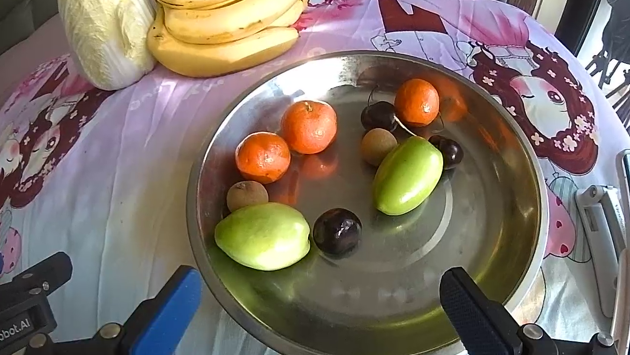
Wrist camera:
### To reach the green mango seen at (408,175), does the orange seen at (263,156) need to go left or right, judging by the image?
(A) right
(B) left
A

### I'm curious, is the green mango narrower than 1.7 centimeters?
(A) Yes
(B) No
B

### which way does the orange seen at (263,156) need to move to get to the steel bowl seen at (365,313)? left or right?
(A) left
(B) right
B

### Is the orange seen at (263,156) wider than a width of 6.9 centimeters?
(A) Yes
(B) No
B

